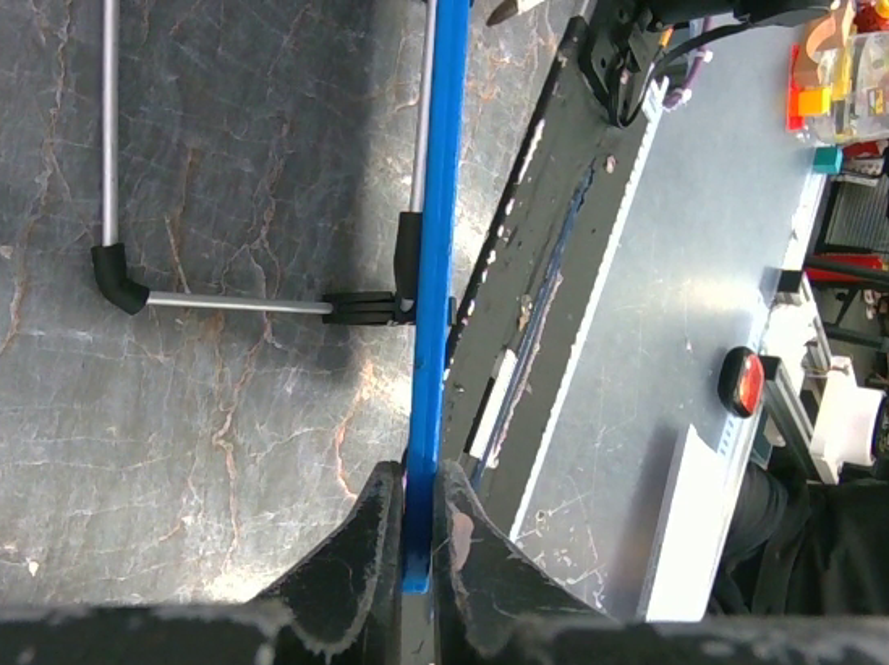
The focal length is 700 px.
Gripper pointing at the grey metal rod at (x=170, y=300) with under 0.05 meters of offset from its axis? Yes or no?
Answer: no
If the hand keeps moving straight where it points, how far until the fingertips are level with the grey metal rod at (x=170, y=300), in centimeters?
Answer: 11.0
